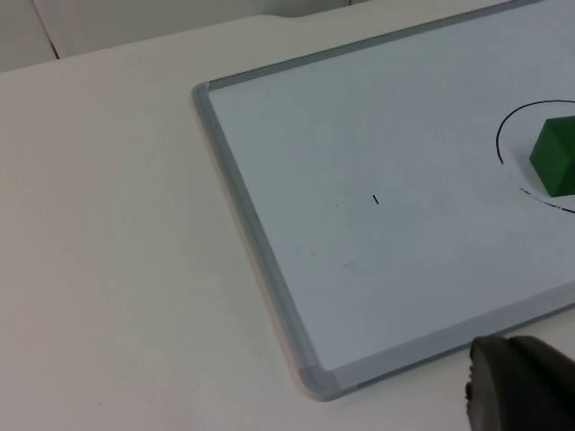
point (228, 390) depth value: 404mm
point (554, 46)-point (485, 214) closer to camera: point (485, 214)
camera depth of point (369, 183): 524mm
point (504, 120) ↔ point (485, 214) distance: 131mm
measured distance point (304, 190) to point (554, 46): 360mm
lens-to-point (304, 190) distance: 524mm
deeper of point (504, 120) and point (204, 278): point (504, 120)
d(point (369, 183), point (228, 390)): 233mm
